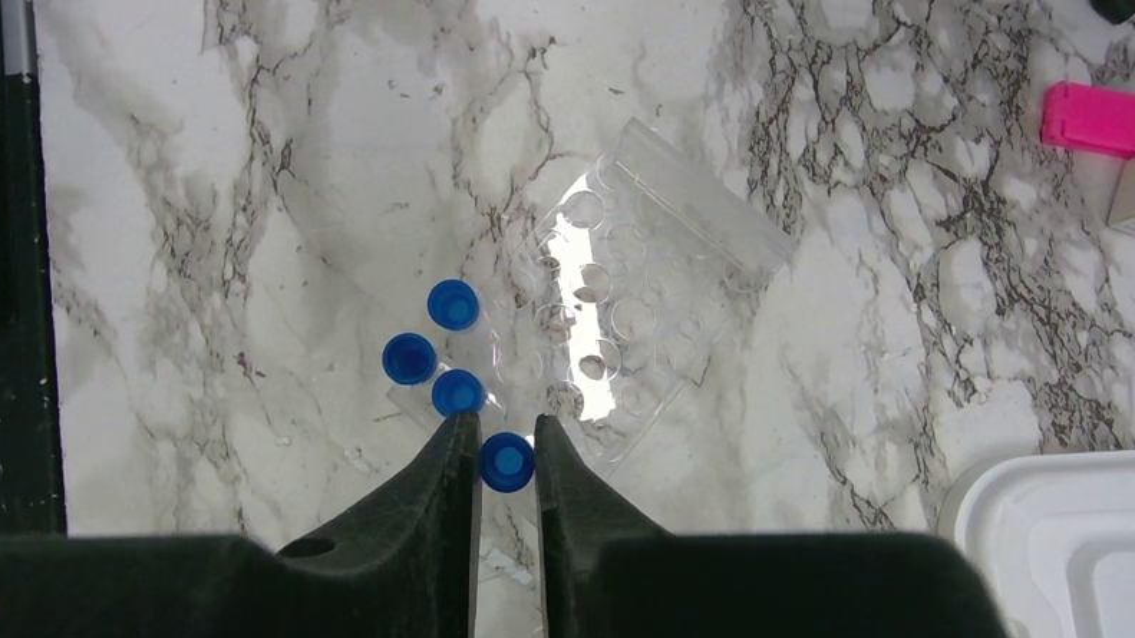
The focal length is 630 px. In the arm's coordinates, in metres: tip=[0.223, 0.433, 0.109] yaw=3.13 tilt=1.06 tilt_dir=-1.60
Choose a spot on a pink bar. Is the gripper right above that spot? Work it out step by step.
Pink bar: pixel (1086, 111)
Spot straight below the gripper: (511, 441)
Error right in the picture ≈ 0.235 m
Error up in the picture ≈ 0.132 m
Picture right, in the arm's axes = (cos(yaw), sin(yaw)) = (cos(3.13), sin(3.13)) = (-1.000, 0.012)
Picture up, in the arm's axes = (-sin(yaw), cos(yaw)) = (-0.012, -1.000)
Move = error right * picture right + error up * picture up = 0.235 * (-1.000, 0.012) + 0.132 * (-0.012, -1.000) = (-0.237, -0.129) m
Target = tip + move = (0.223, 0.433) + (-0.237, -0.129) = (-0.014, 0.304) m
Length of the move = sqrt((-0.237)^2 + (-0.129)^2) = 0.270 m
Lined up (within 0.02 m)? 0.270 >= 0.02, so no
